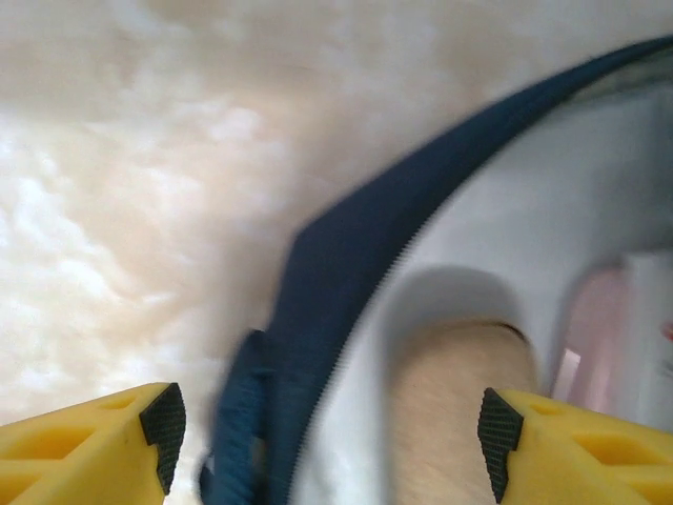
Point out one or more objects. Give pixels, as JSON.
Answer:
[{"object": "tan roll", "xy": [452, 400]}]

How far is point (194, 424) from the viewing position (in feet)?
0.658

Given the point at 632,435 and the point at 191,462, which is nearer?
the point at 632,435

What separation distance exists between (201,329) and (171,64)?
117 millimetres

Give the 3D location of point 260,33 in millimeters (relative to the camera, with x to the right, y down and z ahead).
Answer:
(-30, -96, 177)

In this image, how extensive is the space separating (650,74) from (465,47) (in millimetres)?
100

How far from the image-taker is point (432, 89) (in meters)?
0.193

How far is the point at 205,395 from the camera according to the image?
199 millimetres

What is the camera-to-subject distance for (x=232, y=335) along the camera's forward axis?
197 millimetres

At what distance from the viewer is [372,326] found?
0.203 meters

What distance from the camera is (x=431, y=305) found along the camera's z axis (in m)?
0.208

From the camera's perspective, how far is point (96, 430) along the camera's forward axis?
69mm

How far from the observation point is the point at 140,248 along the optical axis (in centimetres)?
18.3

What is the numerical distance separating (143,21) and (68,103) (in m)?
0.046

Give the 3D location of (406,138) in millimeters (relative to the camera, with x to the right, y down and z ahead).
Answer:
(36, -56, 195)

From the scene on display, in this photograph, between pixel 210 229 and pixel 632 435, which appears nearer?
pixel 632 435

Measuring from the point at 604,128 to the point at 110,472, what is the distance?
0.818 ft
